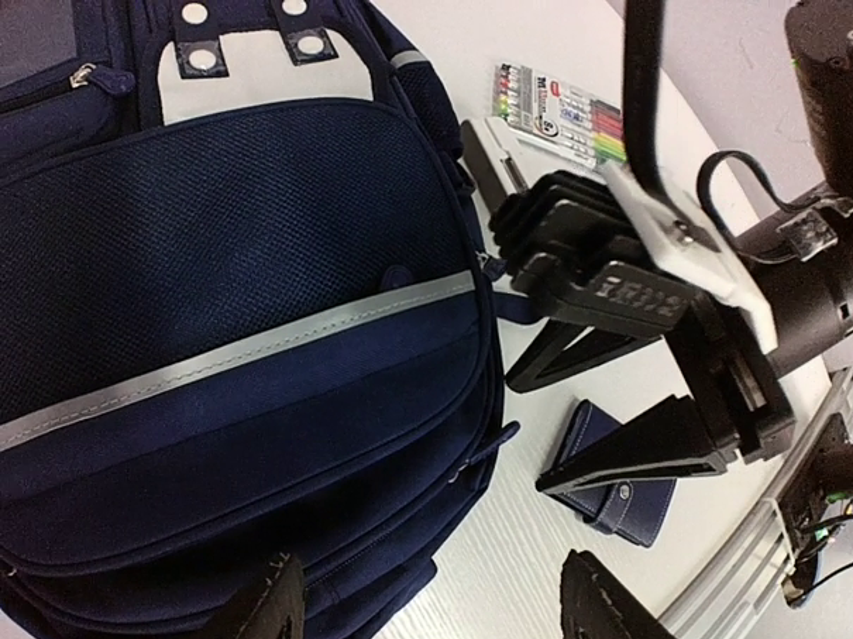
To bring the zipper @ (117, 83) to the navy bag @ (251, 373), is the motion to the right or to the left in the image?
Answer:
right
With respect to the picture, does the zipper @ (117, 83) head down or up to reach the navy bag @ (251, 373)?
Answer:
down
